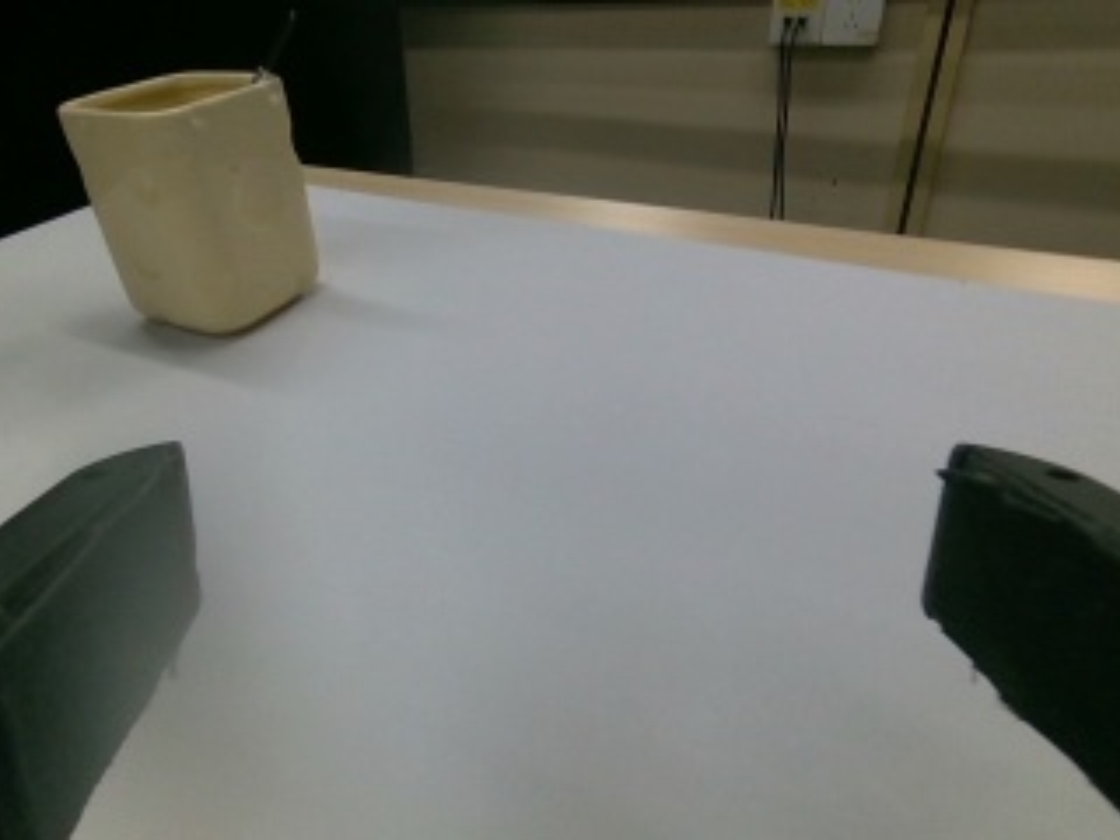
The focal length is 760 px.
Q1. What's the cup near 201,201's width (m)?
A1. approximately 0.095 m

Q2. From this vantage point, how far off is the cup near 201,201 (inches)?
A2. approximately 13.2 in

